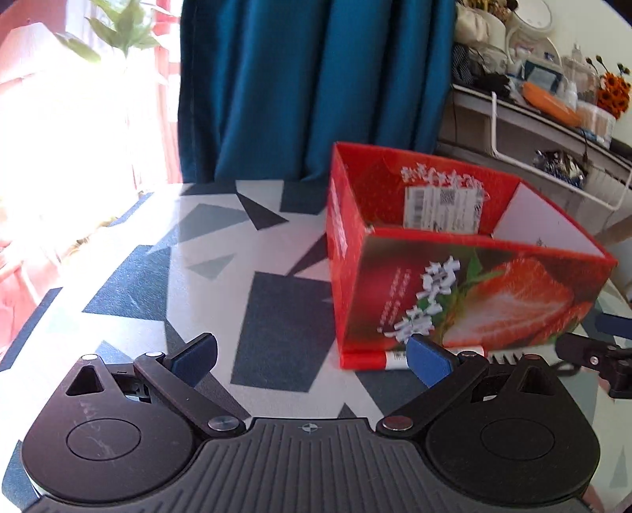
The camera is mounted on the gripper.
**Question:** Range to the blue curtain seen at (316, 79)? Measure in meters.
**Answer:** Around 0.397 m

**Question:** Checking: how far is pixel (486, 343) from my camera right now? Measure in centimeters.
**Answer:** Around 24.1 cm

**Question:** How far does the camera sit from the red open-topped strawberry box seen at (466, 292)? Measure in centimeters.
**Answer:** Around 19.9 cm

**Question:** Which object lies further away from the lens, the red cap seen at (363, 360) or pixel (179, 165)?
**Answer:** Pixel (179, 165)

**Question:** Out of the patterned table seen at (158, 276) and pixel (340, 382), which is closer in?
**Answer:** Pixel (340, 382)

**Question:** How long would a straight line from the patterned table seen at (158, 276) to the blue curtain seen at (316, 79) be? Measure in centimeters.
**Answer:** Around 36.7 cm

